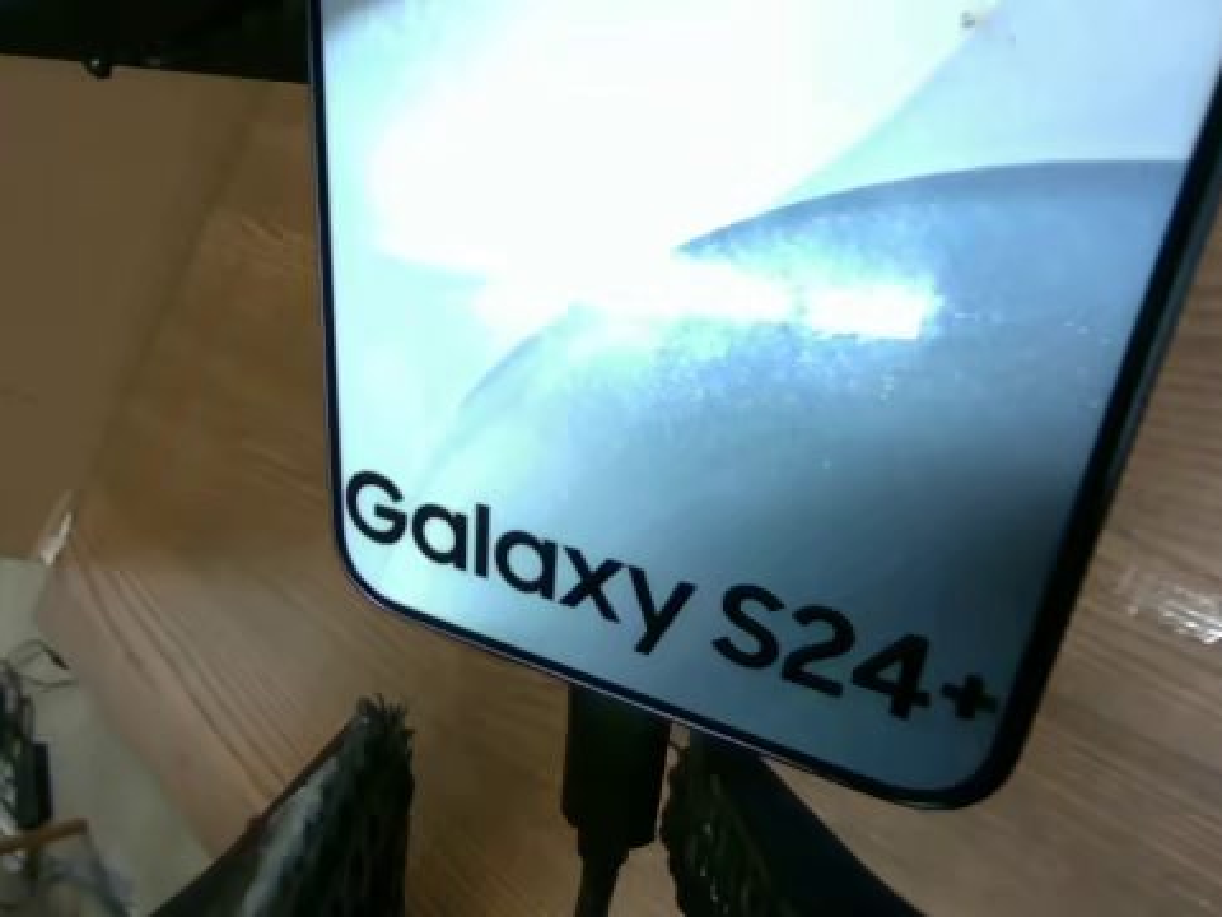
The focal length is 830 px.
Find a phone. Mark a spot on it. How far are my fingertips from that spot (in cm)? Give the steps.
Where the fingertips would meet: pixel (558, 759), depth ≈ 9.5 cm
Phone: pixel (762, 245), depth ≈ 6.6 cm
Ahead = object depth − fingertip depth = 6.6 − 9.5 = -2.9 cm
Right of the fingertips ≈ 1.6 cm
Down from the fingertips ≈ -5.2 cm
Straight-line distance = √(ahead² + right² + down²) = √((-2.9)² + 1.6² + (-5.2)²) = 6.2 cm
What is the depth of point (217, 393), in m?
0.702
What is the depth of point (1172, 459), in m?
0.325
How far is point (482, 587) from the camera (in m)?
0.090
